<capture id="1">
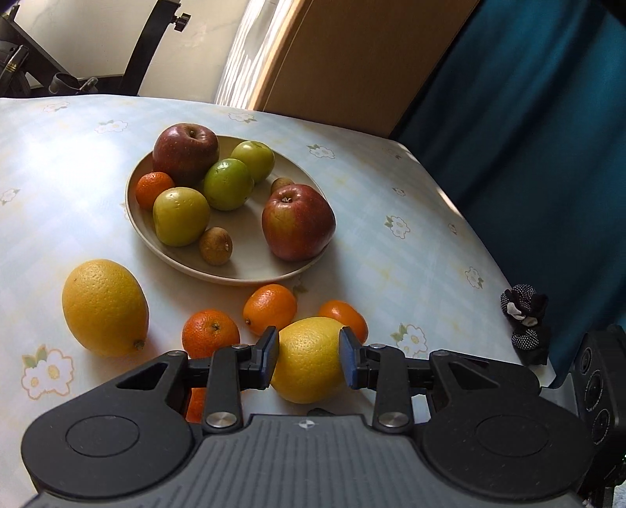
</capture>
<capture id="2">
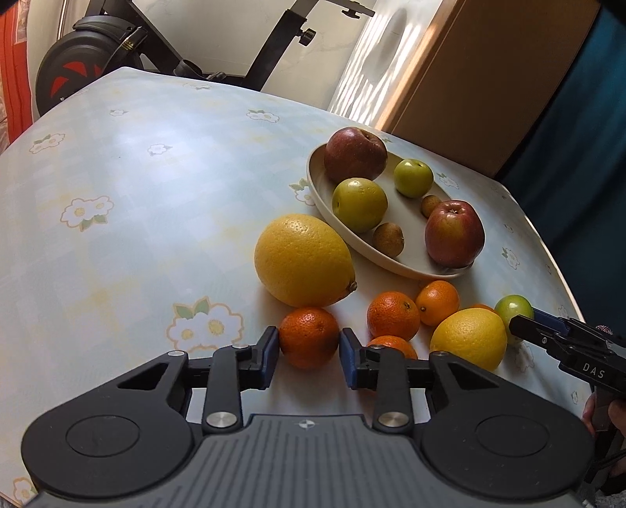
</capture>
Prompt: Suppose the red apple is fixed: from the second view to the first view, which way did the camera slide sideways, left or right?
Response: right

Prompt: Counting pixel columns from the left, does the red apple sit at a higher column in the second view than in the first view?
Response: yes

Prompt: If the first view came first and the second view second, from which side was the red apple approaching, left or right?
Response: left

